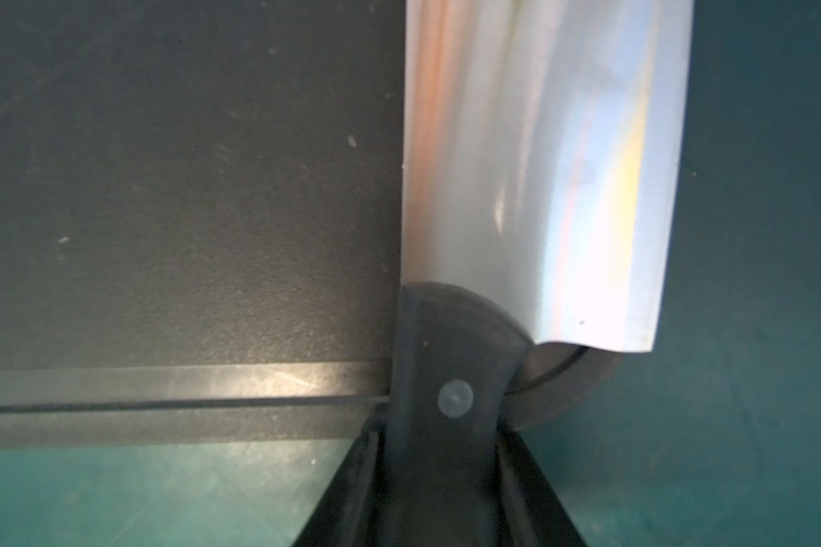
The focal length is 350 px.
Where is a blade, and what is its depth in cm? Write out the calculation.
Position in the image: (548, 56)
Endpoints: (405, 155), (678, 161)
Size in pixels = sqrt((678 - 405)^2 + (161 - 155)^2) = 273 px
True size ≈ 6.7 cm
Distance from the camera = focal length * true size / size in pixels = 350 * 6.7 / 273 = 8.6 cm
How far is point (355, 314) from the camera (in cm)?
9.2
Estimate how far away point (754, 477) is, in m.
0.102
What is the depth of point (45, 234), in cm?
8.7
